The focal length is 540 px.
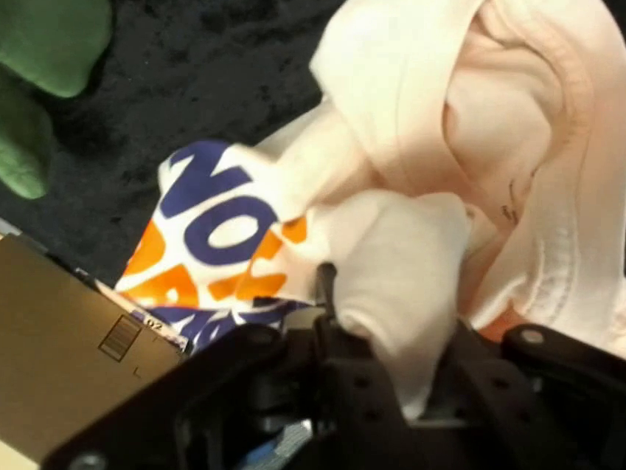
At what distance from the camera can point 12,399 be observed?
620 millimetres

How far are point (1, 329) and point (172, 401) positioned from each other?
70.7cm

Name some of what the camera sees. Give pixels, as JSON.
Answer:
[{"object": "peach garment", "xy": [583, 209]}]

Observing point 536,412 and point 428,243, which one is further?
point 428,243

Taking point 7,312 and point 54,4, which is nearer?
point 54,4

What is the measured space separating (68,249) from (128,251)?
4.2 centimetres

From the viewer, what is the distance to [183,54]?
0.811 ft

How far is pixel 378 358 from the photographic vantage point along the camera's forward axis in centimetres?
11.9

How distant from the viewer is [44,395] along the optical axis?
2.129ft

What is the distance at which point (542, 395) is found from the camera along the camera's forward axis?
120mm

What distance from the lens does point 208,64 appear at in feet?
0.815

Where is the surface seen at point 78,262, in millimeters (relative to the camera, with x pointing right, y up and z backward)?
(-148, -17, -328)

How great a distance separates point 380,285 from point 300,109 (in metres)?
0.141

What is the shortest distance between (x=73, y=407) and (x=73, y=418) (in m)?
0.016

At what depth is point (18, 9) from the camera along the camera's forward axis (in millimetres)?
208

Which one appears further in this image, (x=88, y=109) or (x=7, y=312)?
(x=7, y=312)

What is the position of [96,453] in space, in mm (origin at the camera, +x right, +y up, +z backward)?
(-34, -35, -83)

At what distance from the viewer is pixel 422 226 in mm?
140
